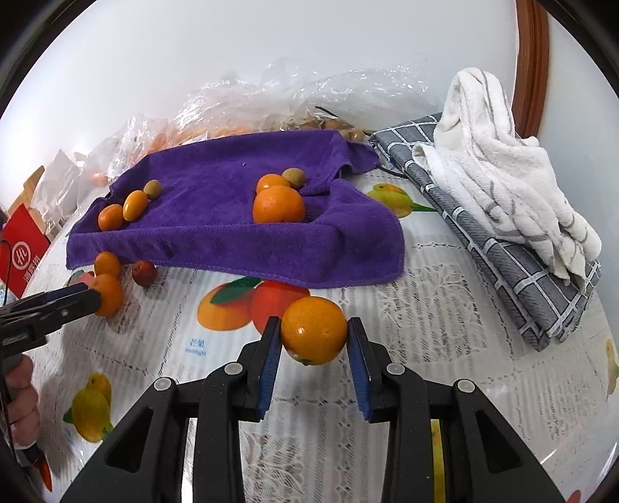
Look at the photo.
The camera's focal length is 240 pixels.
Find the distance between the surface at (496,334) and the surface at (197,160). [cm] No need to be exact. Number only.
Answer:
42
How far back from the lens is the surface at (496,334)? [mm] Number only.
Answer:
129
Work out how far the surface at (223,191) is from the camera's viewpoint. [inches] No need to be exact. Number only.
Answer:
10
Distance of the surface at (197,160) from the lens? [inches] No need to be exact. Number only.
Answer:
12
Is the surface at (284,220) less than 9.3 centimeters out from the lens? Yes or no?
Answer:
No
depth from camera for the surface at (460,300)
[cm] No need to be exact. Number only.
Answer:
15
